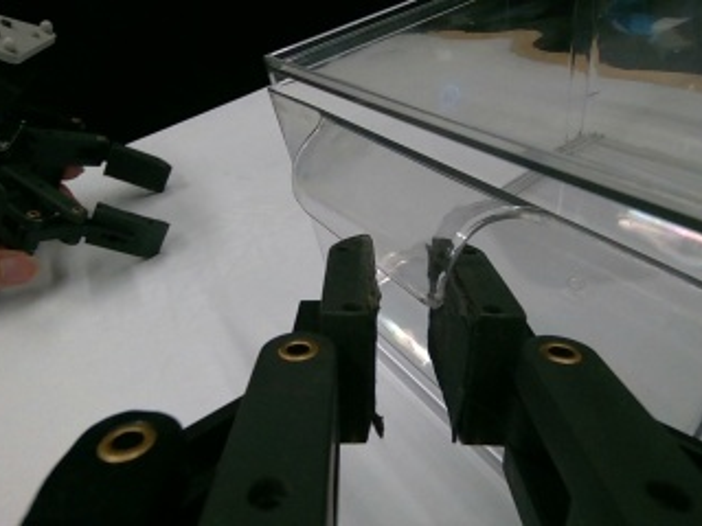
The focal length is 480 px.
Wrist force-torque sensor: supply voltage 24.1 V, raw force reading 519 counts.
Please verify whether the lens is less than 10 cm from the box at x=580, y=132. (Y/N)
N
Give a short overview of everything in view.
A black two-fingered gripper reaches in from the bottom of the view, with its fingers at the curved lip of a clear plastic container. Another black gripper is at the left, with a person's fingertips visible beside it. The surface below is white, and the background is dark.
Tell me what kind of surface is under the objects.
They are on a flat white surface, like a covered tabletop.
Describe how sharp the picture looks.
Slightly soft and grainy
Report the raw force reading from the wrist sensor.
519 counts
